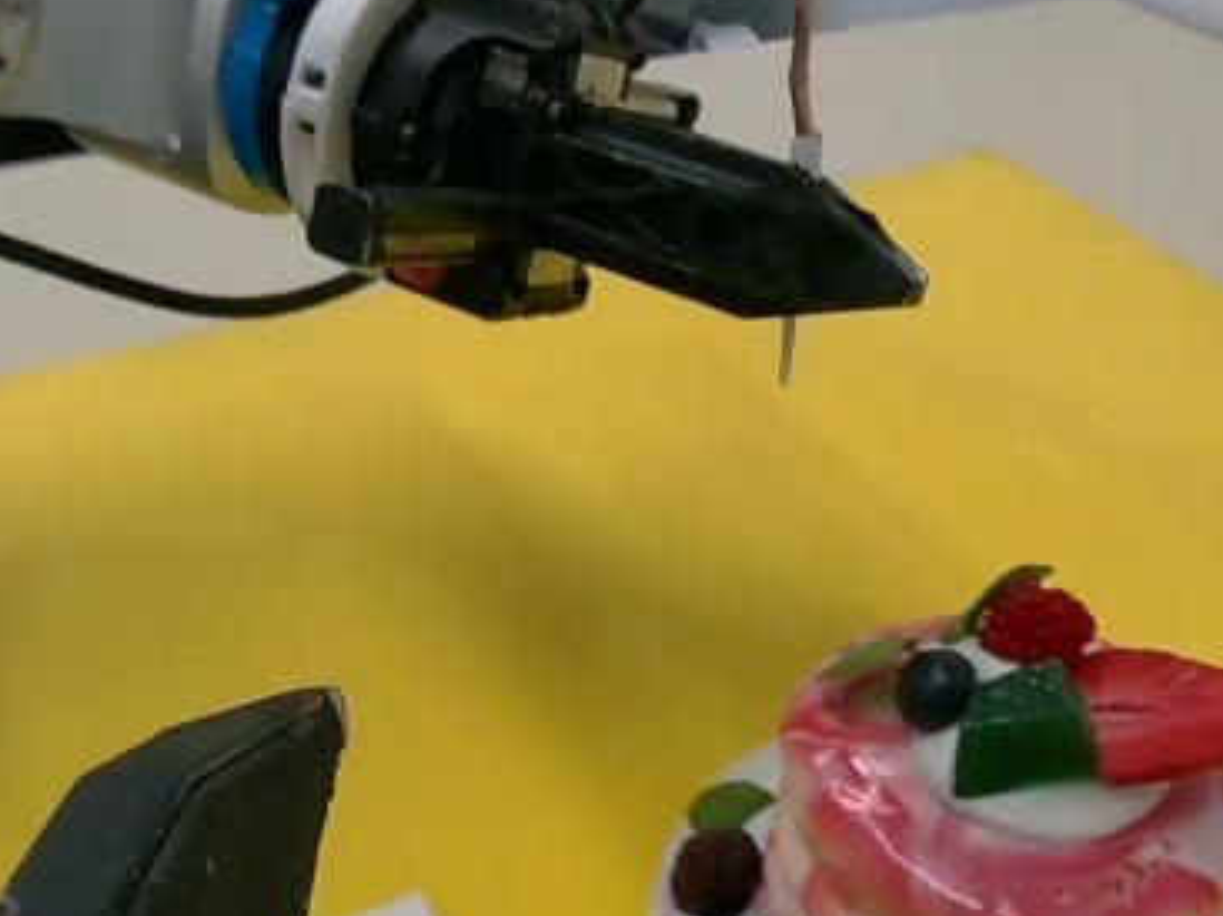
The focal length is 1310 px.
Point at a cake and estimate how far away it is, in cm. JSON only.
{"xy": [1004, 847], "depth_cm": 20.9}
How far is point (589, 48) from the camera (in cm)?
26.5
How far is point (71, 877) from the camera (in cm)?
6.9
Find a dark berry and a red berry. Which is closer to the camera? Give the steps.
Dark berry: pixel (723, 864), depth ~ 26.5 cm
Red berry: pixel (1034, 623), depth ~ 22.8 cm
Depths: 22.8 < 26.5
Answer: red berry
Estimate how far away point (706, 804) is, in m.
0.288
